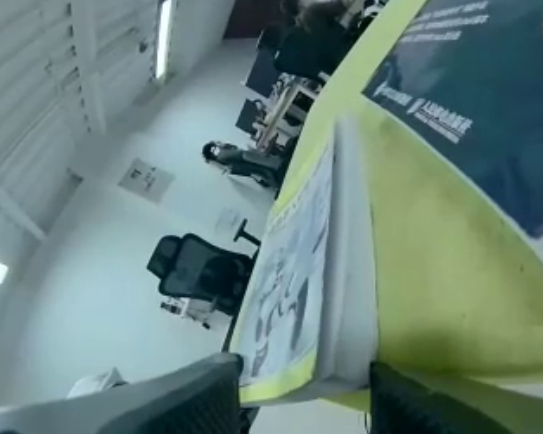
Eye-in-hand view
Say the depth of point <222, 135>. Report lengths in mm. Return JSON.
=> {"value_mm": 4041}
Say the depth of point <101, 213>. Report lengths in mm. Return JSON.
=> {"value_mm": 3117}
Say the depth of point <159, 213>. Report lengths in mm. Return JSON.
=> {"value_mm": 3325}
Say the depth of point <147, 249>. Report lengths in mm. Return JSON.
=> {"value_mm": 3138}
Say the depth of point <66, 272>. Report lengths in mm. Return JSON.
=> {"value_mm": 2776}
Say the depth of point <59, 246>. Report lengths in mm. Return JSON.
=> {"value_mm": 2849}
